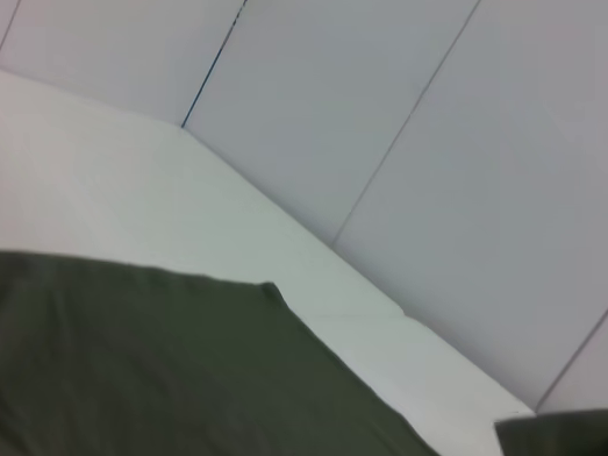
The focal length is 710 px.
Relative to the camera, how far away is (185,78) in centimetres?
129.6

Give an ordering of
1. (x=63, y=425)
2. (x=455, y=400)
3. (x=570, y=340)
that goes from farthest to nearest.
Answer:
(x=570, y=340) → (x=455, y=400) → (x=63, y=425)

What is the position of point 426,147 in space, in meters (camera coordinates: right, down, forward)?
(0.188, -0.125, 1.110)

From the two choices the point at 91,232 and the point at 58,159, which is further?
the point at 58,159

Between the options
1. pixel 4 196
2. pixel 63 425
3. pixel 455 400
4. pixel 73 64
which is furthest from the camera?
pixel 73 64

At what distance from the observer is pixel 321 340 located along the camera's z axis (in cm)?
77.6

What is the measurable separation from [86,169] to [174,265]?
213mm

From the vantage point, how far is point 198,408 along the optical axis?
0.521 m

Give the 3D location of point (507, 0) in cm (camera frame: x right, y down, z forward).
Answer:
(29.5, -33.2, 106.0)

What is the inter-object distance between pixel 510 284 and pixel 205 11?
2.266ft

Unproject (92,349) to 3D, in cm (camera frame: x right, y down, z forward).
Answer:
(-15.6, 9.0, 51.7)

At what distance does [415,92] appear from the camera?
112.5cm

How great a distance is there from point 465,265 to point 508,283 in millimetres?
66

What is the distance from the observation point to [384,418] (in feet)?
2.183

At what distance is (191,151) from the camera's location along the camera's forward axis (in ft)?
4.020

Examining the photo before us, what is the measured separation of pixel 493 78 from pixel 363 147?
0.225 m

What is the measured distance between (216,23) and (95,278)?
2.555 ft

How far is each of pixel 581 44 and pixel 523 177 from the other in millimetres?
194

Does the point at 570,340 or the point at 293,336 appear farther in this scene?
the point at 570,340

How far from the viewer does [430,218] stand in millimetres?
1098

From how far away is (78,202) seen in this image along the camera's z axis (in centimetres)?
75.7

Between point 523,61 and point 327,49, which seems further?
point 327,49

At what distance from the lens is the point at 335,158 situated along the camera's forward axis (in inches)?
46.88
